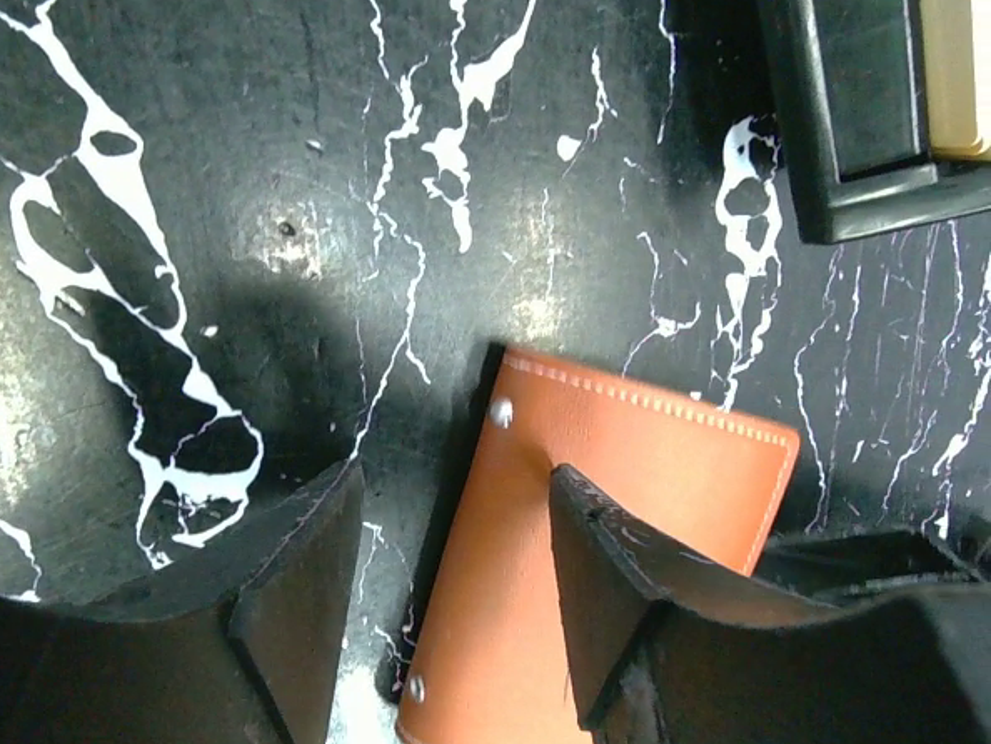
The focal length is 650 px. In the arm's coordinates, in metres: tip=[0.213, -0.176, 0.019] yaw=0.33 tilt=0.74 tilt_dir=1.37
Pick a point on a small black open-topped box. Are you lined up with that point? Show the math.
Small black open-topped box: at (845, 45)
Where the gripper would land if lowered vertically: (429, 461)
Offset right in the image ≈ 0.079 m
Offset up in the image ≈ 0.095 m
Image right, in the arm's axes = (cos(yaw), sin(yaw)) = (cos(0.33), sin(0.33)) = (0.946, 0.324)
Image up, in the arm's axes = (-sin(yaw), cos(yaw)) = (-0.324, 0.946)
Move = offset right × image right + offset up × image up = 0.079 × (0.946, 0.324) + 0.095 × (-0.324, 0.946) = (0.044, 0.115) m
Goal = tip + move = (0.213, -0.176) + (0.044, 0.115) = (0.257, -0.061) m
Length of the move = √(0.044² + 0.115²) = 0.123 m
Lined up (within 0.02 m)? 0.123 ≥ 0.02, so no
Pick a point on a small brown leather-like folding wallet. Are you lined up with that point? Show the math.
Small brown leather-like folding wallet: at (699, 471)
Where the gripper would land if lowered vertically: (429, 461)
Offset right in the image ≈ 0.059 m
Offset up in the image ≈ -0.001 m
Image right, in the arm's axes = (cos(yaw), sin(yaw)) = (cos(0.33), sin(0.33)) = (0.946, 0.324)
Image up, in the arm's axes = (-sin(yaw), cos(yaw)) = (-0.324, 0.946)
Move = offset right × image right + offset up × image up = 0.059 × (0.946, 0.324) + (-0.001) × (-0.324, 0.946) = (0.056, 0.018) m
Goal = tip + move = (0.213, -0.176) + (0.056, 0.018) = (0.269, -0.158) m
Length of the move = √(0.056² + 0.018²) = 0.059 m
Lined up (within 0.02 m)? 0.059 ≥ 0.02, so no
